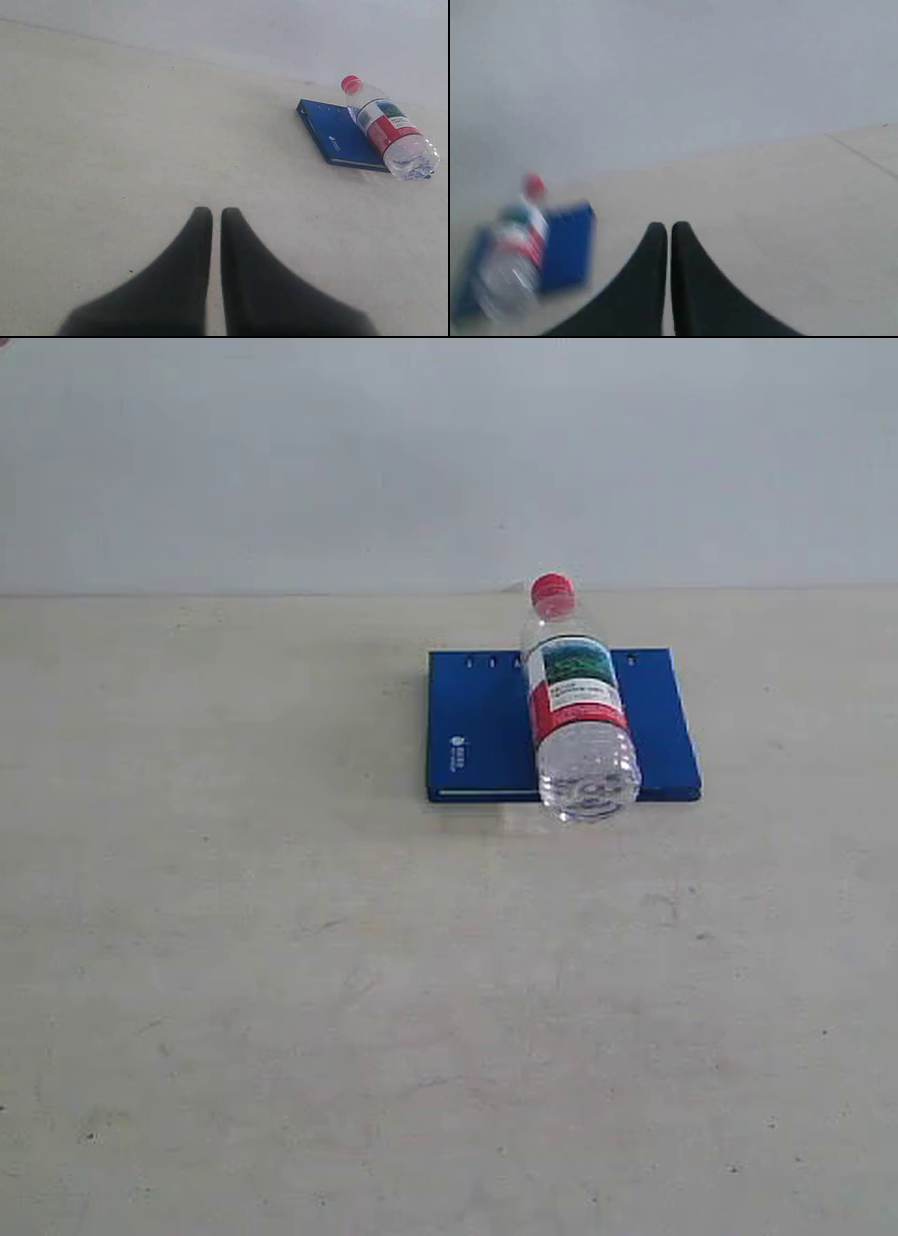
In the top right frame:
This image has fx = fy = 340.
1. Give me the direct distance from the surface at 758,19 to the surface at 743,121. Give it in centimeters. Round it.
Roughly 18 cm in a straight line.
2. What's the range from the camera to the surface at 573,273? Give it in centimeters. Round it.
I'd estimate 45 cm.
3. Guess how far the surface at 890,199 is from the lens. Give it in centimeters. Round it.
Estimated at 46 cm.
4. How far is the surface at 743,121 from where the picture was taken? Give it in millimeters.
Roughly 669 mm.
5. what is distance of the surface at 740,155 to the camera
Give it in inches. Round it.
28 in, roughly.
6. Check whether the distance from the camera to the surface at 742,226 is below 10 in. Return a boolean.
False
